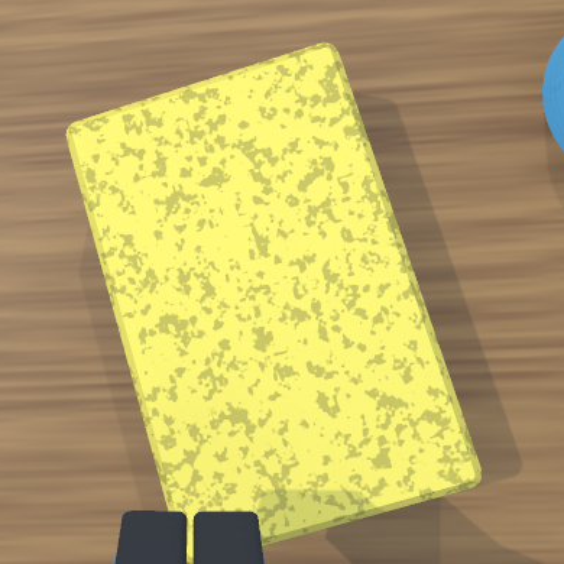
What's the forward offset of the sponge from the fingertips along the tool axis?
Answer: About 4.5 centimetres.
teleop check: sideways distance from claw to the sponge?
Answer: Estimate: 1.7 centimetres right.
